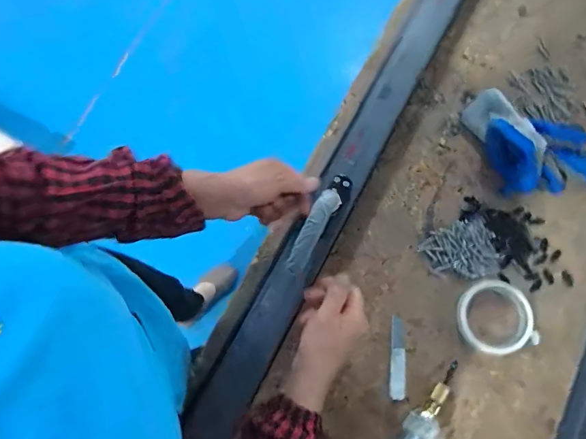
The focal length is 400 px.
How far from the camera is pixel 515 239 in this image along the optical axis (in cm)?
56.1

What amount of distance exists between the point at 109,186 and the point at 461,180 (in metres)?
0.48

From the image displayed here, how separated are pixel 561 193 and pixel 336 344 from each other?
1.343 ft

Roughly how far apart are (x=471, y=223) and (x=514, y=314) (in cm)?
13.6

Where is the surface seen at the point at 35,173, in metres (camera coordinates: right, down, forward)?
(-0.222, -0.040, 0.366)

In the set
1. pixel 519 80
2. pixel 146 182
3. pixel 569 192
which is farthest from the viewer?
pixel 519 80

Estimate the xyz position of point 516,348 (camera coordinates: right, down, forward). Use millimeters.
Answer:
(291, 167, 505)

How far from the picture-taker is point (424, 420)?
1.580 ft

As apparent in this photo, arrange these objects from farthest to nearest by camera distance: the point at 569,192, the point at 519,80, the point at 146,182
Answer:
the point at 519,80, the point at 569,192, the point at 146,182

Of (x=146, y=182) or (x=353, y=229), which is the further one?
(x=353, y=229)

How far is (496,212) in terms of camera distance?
0.58m

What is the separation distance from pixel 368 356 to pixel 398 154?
30.1cm

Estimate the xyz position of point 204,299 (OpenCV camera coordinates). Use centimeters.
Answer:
(-27.5, 24.9, 128.2)

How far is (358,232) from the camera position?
1.951 feet

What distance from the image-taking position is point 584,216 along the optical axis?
1.828 feet

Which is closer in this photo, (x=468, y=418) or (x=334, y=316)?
(x=334, y=316)

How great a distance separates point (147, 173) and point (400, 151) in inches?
14.65

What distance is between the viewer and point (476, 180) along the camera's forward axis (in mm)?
596

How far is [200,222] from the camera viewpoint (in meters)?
0.46

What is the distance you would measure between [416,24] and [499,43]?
0.534ft

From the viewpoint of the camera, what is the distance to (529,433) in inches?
19.43

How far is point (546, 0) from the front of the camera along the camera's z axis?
65.2 cm
